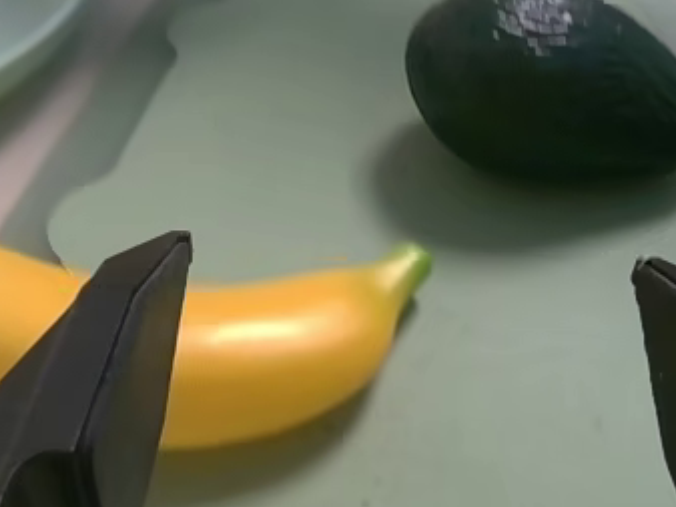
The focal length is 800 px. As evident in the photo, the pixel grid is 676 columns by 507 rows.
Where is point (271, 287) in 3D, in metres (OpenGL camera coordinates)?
(-0.015, -0.008, -0.184)

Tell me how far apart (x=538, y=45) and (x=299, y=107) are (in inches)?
3.28

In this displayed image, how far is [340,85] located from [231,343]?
129 mm

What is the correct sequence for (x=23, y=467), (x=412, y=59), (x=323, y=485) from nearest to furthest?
(x=23, y=467) → (x=323, y=485) → (x=412, y=59)

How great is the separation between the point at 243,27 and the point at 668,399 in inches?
8.81

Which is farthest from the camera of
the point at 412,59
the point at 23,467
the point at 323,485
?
the point at 412,59

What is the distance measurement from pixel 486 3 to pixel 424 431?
12.1 centimetres

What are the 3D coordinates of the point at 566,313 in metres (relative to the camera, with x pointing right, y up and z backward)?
(0.061, -0.016, -0.210)

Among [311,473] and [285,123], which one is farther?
[285,123]

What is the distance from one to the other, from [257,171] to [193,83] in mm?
49

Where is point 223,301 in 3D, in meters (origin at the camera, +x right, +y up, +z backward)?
(-0.026, -0.011, -0.177)

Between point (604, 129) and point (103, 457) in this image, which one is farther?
point (604, 129)

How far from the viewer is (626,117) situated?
0.22 metres

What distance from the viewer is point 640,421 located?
0.19 meters

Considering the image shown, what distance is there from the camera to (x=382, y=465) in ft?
0.59

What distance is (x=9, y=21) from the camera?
28.3 centimetres

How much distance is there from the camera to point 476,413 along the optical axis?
7.43 inches

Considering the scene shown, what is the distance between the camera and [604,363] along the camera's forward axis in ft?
0.66

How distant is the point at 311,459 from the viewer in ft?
0.59

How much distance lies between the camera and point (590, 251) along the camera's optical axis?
22.5cm

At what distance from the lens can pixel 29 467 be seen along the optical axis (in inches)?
2.98

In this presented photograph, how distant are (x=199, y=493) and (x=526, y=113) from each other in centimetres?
13.2

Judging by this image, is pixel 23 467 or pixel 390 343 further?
pixel 390 343
